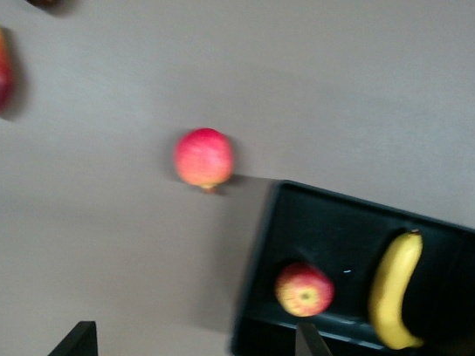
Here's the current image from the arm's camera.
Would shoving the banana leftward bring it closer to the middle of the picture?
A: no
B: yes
B
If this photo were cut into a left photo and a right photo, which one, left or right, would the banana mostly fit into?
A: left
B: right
B
